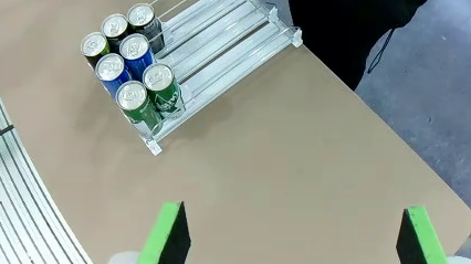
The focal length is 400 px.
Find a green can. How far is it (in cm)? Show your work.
Pixel: (160, 83)
Endpoints: (151, 97), (178, 85)
Span in the image = sqrt((178 - 151)^2 + (97 - 85)^2) = 30 px
Real span: about 5.0 cm
Distance = focal length * real span / span in the image = 400 * 5.0 / 30 = 66.7 cm
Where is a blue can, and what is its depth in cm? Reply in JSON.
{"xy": [112, 71], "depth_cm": 61.8}
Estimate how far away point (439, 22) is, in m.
2.002
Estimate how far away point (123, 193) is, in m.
0.677
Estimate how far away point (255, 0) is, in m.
0.858
